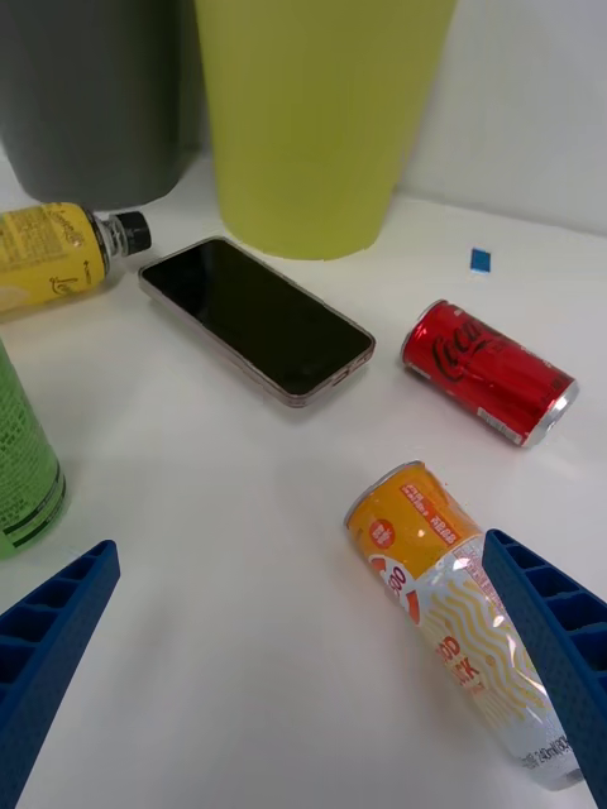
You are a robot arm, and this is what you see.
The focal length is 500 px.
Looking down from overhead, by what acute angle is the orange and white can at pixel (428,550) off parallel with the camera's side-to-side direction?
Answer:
~57°
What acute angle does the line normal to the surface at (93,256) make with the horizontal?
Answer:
~10°
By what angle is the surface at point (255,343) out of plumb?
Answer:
~90°
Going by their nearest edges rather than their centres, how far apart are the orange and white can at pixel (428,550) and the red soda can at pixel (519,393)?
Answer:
~9 centimetres
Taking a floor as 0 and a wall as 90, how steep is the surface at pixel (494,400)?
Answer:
~69°
